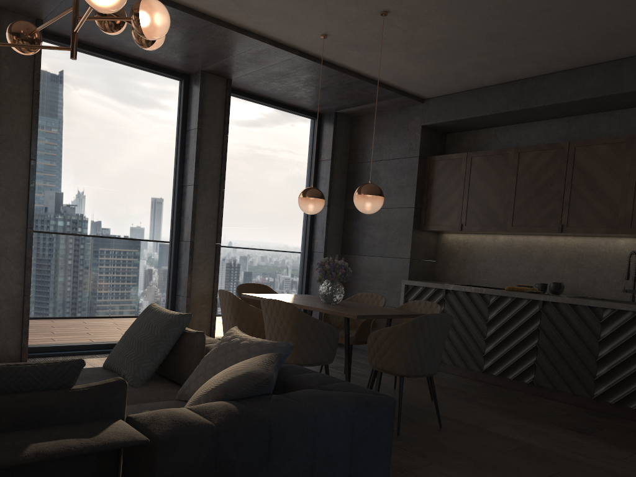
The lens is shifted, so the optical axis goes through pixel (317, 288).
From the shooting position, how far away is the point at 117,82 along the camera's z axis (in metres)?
5.51

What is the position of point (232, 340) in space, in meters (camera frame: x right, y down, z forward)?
(-0.43, 0.26, 2.78)

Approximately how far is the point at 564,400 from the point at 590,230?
1.57 m

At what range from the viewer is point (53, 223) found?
525cm

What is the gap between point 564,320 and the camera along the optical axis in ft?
16.3

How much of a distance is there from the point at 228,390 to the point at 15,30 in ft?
8.47

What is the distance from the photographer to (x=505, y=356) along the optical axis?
17.8ft

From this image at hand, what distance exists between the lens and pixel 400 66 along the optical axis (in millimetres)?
5354

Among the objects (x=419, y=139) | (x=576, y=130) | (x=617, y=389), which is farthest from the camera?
(x=419, y=139)

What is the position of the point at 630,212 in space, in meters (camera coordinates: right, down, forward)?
(2.73, -0.67, 4.79)

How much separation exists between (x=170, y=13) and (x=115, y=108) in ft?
4.77

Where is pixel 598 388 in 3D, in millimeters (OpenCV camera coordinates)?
(2433, 865, 4759)

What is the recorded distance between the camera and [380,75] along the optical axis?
565 centimetres

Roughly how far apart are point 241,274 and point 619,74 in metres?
4.37

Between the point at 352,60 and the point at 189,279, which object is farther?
the point at 189,279

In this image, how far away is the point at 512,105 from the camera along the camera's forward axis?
18.1ft

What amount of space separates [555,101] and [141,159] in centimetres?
415

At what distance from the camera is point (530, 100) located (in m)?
5.36

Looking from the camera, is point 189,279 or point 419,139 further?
point 419,139

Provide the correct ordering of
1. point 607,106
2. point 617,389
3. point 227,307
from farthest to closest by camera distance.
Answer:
1. point 607,106
2. point 617,389
3. point 227,307

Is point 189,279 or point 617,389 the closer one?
point 617,389

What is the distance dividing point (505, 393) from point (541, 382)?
0.35 metres

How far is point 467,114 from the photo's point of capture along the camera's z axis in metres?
5.90
